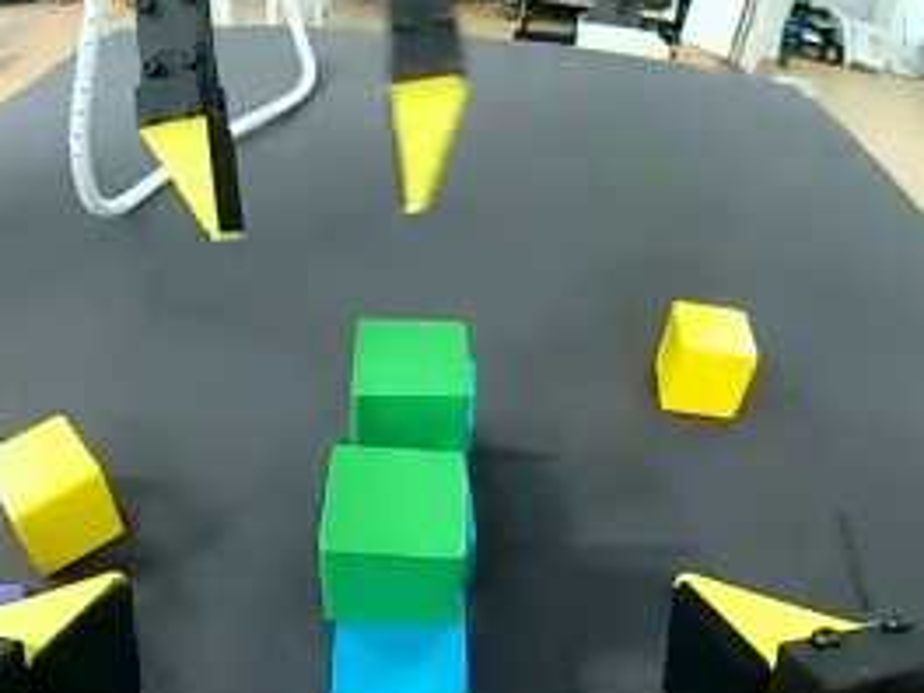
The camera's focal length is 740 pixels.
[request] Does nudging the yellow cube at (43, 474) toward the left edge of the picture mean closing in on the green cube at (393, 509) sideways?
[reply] No.
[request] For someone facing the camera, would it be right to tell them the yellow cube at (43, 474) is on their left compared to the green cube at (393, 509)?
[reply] No.
